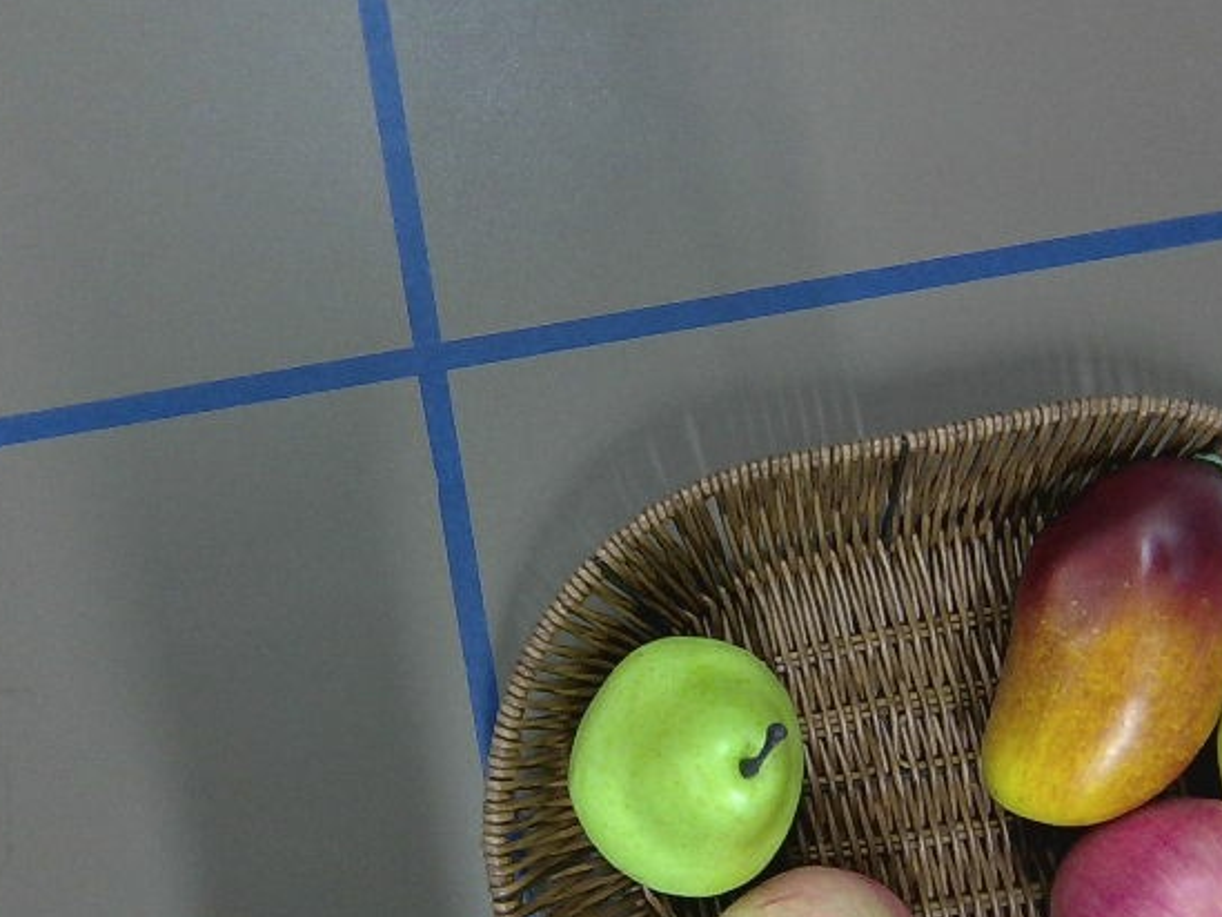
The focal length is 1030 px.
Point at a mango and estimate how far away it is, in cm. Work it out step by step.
Pixel: (1134, 602)
Opposite edges: (1084, 825), (1168, 458)
Apparent size = √((1168 − 1084)² + (825 − 458)²) = 376 px
Actual size ≈ 11.5 cm
Distance from the camera = focal length × actual size ÷ apparent size = 1030 × 11.5 ÷ 376 = 31.5 cm
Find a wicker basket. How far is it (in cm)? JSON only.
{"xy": [862, 566], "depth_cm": 35.4}
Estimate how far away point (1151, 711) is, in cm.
29.8
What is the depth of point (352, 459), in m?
0.362
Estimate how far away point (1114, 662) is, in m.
0.299
